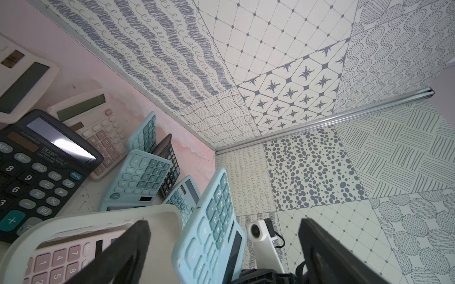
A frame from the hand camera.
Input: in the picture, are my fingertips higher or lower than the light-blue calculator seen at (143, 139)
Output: lower
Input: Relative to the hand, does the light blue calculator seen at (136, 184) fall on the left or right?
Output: left
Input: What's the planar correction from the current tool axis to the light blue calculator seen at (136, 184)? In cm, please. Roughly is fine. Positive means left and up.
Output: (+19, -16)
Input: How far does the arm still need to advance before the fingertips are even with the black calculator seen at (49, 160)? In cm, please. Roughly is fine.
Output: 14
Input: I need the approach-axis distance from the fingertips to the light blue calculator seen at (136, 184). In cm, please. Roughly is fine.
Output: 21
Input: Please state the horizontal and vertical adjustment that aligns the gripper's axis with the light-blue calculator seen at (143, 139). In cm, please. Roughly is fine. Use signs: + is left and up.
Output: (+19, -8)
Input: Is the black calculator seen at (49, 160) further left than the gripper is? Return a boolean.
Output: true
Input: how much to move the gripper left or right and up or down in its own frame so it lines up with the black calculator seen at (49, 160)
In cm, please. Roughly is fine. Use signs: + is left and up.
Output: (+27, -5)
